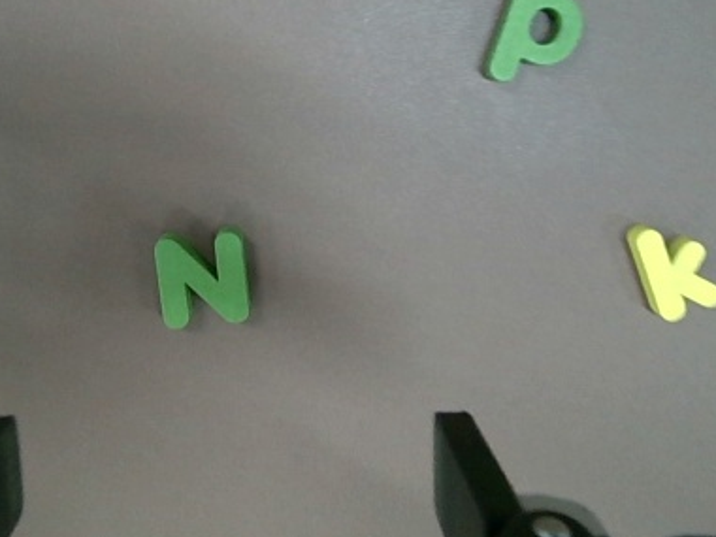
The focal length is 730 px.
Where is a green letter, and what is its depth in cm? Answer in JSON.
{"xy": [517, 46], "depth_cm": 23.4}
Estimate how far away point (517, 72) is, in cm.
24.2
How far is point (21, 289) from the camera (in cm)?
25.1
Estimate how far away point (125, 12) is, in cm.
23.9
